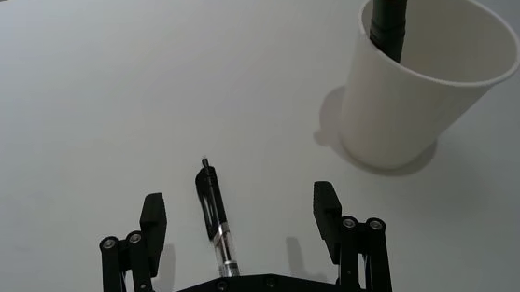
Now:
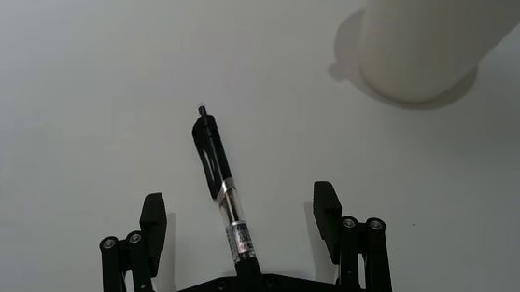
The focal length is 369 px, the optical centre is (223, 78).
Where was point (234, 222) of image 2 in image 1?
[227, 261]
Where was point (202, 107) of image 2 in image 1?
[205, 159]
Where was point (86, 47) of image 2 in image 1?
[106, 98]
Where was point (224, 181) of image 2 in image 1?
[220, 225]
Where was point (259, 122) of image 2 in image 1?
[252, 177]
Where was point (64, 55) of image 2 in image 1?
[87, 104]
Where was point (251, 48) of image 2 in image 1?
[249, 112]
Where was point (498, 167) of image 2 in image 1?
[450, 230]
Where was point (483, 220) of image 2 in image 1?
[435, 276]
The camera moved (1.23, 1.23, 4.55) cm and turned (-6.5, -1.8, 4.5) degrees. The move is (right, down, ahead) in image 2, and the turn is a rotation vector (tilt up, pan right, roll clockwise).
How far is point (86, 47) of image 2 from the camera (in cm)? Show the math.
Same point in image 1: (106, 98)
Lens distortion: small
Without the rotation = (106, 98) rotated by (6.5, 1.8, -4.5) degrees = (119, 65)
Parallax in x = 119 − 86 = 33 px
Pixels from centre = 119 − 223 = -104 px
Depth = (focal length × move right − pixels from centre × move ahead) / parallax = (369 × 1.23 − (-104) × 4.55) / 33 = (453.87 − (-473.2)) / 33 = 927.07 / 33 = 28.1 cm
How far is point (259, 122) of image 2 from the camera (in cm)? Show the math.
Same point in image 1: (252, 177)
Lens distortion: small
Without the rotation = (252, 177) rotated by (6.5, 1.8, -4.5) degrees = (269, 131)
Parallax in x = 269 − 259 = 10 px
Pixels from centre = 269 − 223 = 46 px
Depth = (focal length × move right − pixels from centre × move ahead) / parallax = (369 × 1.23 − 46 × 4.55) / 10 = (453.87 − 209.3) / 10 = 244.57 / 10 = 24.5 cm
